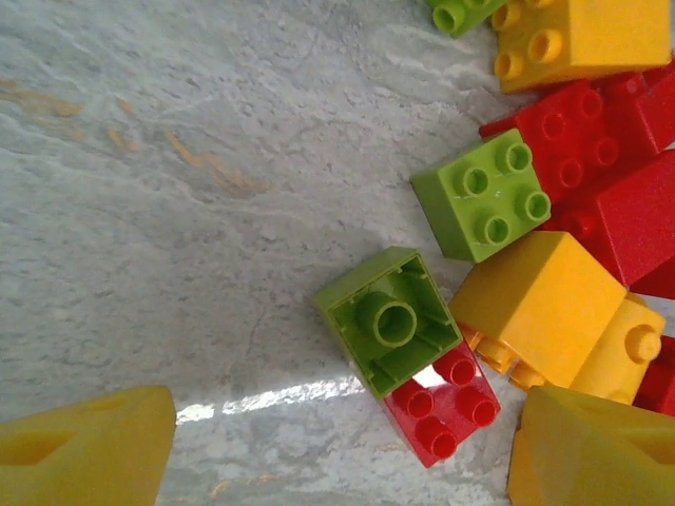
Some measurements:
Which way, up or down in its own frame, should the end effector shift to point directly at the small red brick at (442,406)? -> down
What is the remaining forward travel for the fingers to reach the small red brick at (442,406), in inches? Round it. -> 1 inch
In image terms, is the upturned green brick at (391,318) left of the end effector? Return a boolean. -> false
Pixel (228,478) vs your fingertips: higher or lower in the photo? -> lower
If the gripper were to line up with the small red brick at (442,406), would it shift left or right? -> right
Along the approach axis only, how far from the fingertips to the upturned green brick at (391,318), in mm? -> 36 millimeters
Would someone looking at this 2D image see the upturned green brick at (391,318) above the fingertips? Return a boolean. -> true
